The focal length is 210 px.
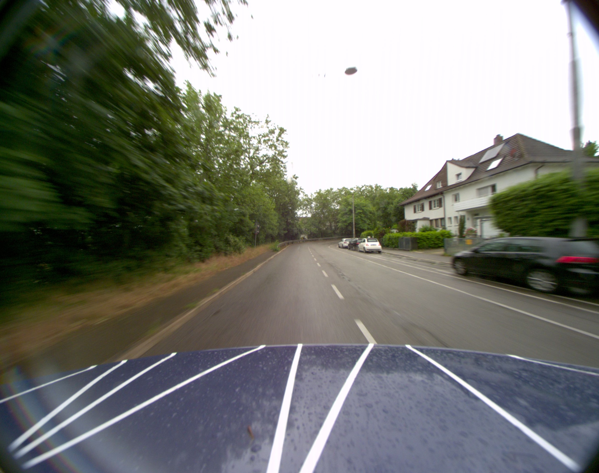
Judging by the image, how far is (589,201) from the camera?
7.04 meters

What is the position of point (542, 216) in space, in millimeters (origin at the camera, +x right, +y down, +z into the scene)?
(9486, -863, 8237)

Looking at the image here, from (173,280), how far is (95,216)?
3.14 meters

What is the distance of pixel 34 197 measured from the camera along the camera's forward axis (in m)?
4.17

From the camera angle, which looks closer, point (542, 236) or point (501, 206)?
point (542, 236)

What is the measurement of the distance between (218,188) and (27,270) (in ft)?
31.5

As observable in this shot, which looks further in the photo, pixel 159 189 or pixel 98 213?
pixel 159 189

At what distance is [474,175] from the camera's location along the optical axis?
80.1ft

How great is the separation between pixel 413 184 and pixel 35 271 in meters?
46.2

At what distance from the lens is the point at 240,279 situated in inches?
321

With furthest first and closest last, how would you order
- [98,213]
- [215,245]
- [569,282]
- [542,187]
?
[215,245]
[542,187]
[569,282]
[98,213]

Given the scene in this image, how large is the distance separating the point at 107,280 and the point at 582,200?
14680mm

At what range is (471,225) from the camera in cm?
2373

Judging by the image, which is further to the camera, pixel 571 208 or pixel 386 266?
pixel 386 266

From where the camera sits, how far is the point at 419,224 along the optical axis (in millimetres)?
30386

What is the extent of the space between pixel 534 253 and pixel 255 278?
8.84 meters

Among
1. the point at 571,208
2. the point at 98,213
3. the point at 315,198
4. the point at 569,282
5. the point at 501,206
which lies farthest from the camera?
the point at 315,198

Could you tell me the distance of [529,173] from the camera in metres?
18.0

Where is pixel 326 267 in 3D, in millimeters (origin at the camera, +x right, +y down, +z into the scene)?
(1432, 1586, 11702)

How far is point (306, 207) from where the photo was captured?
68.2 m

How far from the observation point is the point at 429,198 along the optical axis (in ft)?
99.5

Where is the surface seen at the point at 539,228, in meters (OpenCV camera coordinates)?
(9.43, -0.41, 8.30)

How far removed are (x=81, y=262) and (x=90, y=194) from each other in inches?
84.3
